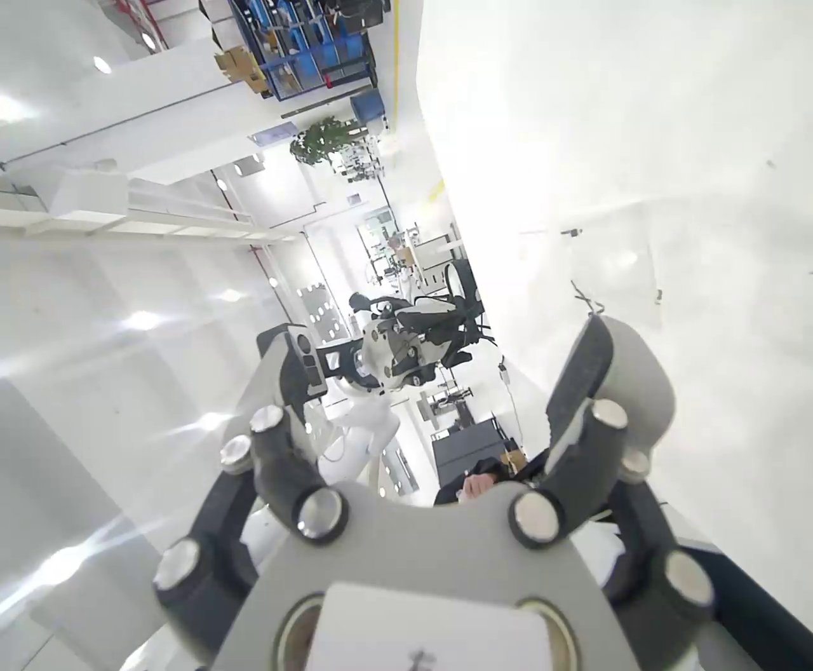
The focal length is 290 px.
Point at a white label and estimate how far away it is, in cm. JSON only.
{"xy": [368, 628], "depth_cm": 4.5}
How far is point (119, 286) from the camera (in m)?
3.913
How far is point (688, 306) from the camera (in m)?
0.165
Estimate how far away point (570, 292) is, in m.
0.279
